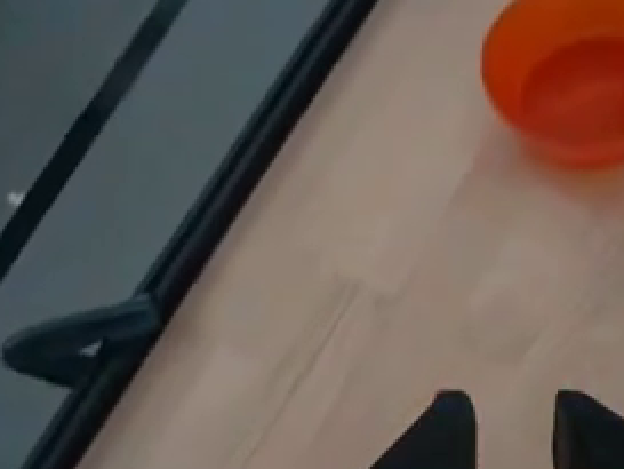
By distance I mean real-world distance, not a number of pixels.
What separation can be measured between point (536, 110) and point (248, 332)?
0.741ft

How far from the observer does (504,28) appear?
0.435 metres

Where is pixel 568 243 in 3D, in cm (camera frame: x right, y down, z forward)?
(14.8, 0.4, 41.2)

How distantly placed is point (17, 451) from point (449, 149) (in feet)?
4.063

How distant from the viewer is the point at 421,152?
47.5cm

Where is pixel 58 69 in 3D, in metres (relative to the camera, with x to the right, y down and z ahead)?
(-0.545, -0.359, 1.808)

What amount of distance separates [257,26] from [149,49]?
0.253m

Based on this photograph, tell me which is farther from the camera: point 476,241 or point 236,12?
point 236,12

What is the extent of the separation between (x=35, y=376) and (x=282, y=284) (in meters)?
0.168

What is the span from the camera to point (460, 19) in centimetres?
50.5

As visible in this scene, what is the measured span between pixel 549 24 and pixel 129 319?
0.317 metres

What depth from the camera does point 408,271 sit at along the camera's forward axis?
44.7cm

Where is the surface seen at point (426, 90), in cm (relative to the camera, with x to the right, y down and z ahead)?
(7.7, -9.5, 49.3)

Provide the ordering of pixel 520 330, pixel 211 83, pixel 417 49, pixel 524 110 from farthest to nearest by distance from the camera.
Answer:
pixel 211 83
pixel 417 49
pixel 524 110
pixel 520 330

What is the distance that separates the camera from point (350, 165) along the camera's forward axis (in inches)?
19.39

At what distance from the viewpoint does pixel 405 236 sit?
1.495 feet

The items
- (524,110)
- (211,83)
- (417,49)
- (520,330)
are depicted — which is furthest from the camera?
(211,83)

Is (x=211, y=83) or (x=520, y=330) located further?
(x=211, y=83)

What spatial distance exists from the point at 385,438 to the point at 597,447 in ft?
1.130

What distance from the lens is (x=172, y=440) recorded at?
0.466 m

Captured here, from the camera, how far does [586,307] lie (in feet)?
1.290

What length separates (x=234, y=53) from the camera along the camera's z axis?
5.329 ft

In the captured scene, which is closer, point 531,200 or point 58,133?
point 531,200
